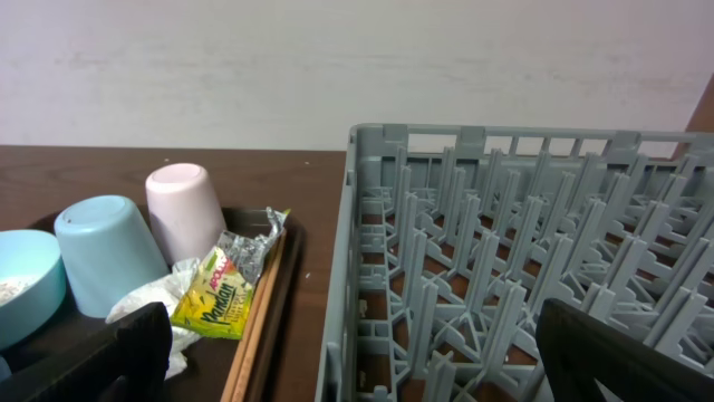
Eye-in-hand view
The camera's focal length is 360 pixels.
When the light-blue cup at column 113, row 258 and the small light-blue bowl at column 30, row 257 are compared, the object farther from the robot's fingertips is the small light-blue bowl.
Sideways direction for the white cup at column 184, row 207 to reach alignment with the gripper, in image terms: right.
